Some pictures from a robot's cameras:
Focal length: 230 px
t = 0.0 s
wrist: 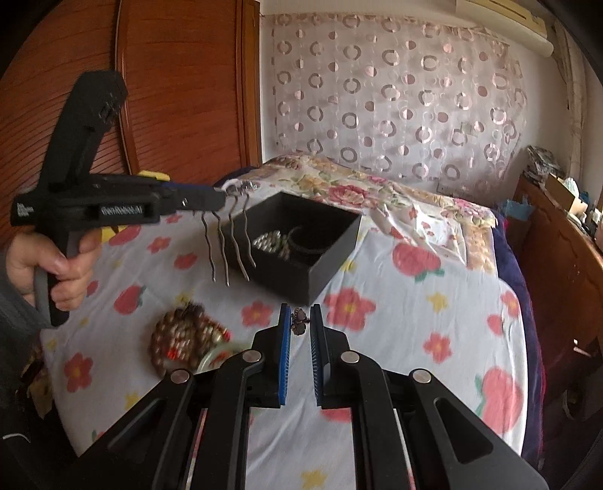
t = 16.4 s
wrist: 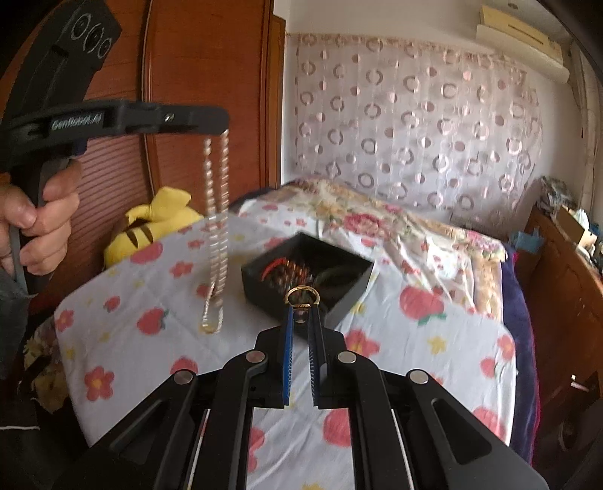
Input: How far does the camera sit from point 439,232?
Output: The camera is 107.1 cm from point 439,232.
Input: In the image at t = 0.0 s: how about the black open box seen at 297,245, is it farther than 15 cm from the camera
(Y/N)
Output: Y
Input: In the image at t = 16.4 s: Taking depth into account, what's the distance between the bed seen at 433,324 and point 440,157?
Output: Roughly 179.6 cm in a straight line.
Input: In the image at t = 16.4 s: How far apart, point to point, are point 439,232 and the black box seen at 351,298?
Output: About 105.1 cm apart.
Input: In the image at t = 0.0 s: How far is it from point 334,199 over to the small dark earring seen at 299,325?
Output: They're about 95.1 cm apart.
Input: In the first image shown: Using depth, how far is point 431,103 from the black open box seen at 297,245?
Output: They're about 186.7 cm apart.
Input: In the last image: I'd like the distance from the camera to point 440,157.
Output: I'd say 152.5 cm.
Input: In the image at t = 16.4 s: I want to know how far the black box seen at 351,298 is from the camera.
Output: The camera is 28.0 cm from the black box seen at 351,298.
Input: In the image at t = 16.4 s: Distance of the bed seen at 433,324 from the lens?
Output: Estimated at 28.3 cm.
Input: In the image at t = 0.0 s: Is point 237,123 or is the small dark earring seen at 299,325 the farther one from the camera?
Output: I think point 237,123.
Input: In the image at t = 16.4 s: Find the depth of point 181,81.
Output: Close to 65.4 cm.
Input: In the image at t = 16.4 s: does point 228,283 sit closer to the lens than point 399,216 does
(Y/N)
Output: Y
